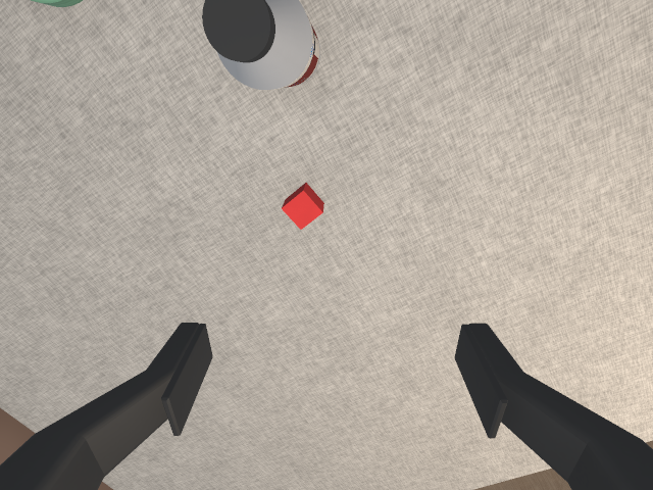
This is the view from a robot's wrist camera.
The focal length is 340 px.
<question>does the block near (303, 206) exceed 31 inches in distance from the camera</question>
<answer>no</answer>
<question>depth of the bottle near (254, 38)</question>
<answer>6.0 inches</answer>
<question>point (101, 13) further from lens than point (540, 198)</question>
<answer>no</answer>
